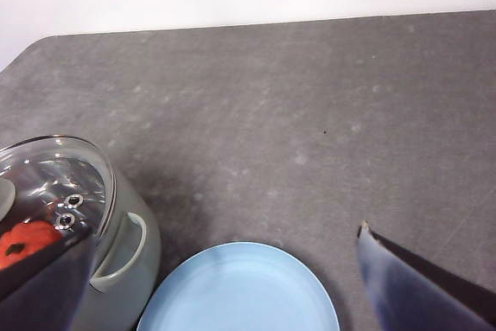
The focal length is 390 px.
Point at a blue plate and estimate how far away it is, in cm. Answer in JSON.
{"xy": [251, 292], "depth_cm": 41.6}
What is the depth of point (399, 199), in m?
0.443
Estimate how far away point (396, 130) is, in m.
0.509
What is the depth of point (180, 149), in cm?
59.5
